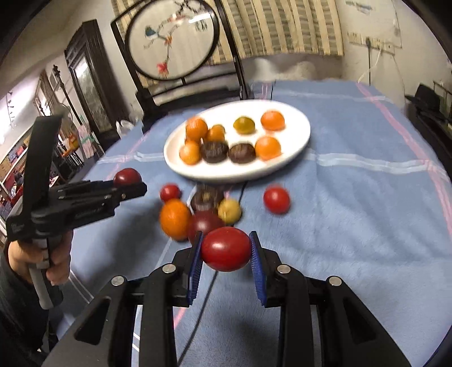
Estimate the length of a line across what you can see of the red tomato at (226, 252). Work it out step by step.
Actual size ≈ 2.9 cm
Edges: (226, 226), (226, 272)
Size in the image = 272 − 226 = 46 px
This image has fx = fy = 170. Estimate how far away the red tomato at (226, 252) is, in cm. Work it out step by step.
Depth = focal length × actual size / size in the image = 170 × 2.9 / 46 = 10.7 cm
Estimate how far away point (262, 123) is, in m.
0.296
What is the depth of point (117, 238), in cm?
22.5
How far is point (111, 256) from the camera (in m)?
0.203
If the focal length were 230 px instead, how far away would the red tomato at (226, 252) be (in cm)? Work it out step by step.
Depth = focal length × actual size / size in the image = 230 × 2.9 / 46 = 14.5 cm
